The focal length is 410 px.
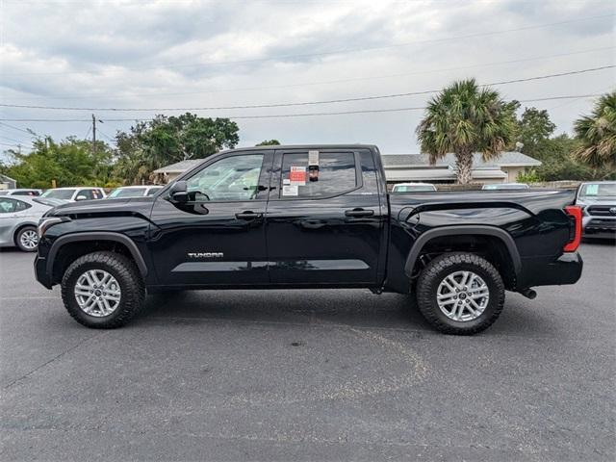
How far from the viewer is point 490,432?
2570mm

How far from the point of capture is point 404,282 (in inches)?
166

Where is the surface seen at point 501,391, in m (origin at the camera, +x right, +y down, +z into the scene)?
(1.44, 1.19, 3.07)

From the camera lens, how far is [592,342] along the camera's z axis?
13.0ft

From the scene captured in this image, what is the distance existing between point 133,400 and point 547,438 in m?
2.77

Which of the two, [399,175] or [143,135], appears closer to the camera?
[399,175]

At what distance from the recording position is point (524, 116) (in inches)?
2183

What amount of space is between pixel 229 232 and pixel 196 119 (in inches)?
1809

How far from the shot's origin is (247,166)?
439cm

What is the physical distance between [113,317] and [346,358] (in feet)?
8.27

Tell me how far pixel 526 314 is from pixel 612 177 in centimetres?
3103

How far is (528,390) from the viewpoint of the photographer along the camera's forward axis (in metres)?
3.08

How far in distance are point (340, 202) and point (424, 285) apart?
46.7 inches

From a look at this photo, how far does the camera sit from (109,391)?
10.3 feet

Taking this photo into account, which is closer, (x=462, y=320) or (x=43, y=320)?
(x=462, y=320)

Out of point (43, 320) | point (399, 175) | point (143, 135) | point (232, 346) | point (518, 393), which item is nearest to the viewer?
point (518, 393)

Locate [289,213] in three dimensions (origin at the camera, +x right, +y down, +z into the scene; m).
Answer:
(-0.19, -0.18, 4.18)

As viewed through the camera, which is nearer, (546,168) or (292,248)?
(292,248)

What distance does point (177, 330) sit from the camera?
4422 mm

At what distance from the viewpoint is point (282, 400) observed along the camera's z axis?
2979 mm

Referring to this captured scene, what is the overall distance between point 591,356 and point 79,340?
15.9ft

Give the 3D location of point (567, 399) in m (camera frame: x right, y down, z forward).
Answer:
(1.84, 1.20, 2.93)

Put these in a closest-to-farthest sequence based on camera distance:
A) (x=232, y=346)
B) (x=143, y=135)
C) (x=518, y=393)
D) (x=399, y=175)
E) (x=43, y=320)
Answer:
(x=518, y=393) < (x=232, y=346) < (x=43, y=320) < (x=399, y=175) < (x=143, y=135)
